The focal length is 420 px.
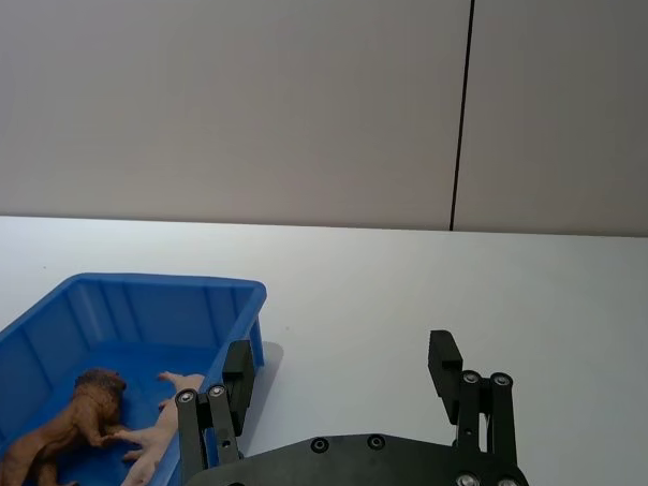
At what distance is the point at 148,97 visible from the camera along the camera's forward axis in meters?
0.546

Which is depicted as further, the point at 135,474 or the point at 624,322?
the point at 624,322

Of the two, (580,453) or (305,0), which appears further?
(305,0)

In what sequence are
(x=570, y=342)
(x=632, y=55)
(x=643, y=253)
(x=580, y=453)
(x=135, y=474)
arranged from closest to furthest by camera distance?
1. (x=135, y=474)
2. (x=580, y=453)
3. (x=570, y=342)
4. (x=632, y=55)
5. (x=643, y=253)

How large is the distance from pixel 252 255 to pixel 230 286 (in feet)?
0.609

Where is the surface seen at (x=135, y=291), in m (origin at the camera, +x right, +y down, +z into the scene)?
(-0.160, 0.041, 0.361)

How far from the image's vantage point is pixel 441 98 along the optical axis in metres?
0.489

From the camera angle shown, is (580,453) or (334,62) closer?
(580,453)

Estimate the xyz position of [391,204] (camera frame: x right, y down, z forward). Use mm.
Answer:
(90, -52, 564)

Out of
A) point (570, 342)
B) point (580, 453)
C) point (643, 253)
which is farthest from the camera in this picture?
point (643, 253)

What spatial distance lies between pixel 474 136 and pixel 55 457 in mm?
499

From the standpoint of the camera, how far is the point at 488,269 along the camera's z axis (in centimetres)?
47.2

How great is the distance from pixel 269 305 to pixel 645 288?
389 millimetres

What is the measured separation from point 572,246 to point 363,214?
0.858ft

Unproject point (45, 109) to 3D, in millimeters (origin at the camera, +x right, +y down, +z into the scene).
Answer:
(-382, -183, 577)

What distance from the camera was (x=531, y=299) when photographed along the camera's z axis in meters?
0.424

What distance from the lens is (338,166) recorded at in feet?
1.811

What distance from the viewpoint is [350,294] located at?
1.471ft

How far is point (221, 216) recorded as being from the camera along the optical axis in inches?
24.23

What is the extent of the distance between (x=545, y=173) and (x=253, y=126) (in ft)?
1.207

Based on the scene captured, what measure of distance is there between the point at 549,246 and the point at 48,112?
0.682 m

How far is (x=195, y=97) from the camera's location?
1.761 ft

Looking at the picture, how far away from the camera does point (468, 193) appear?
0.537 m
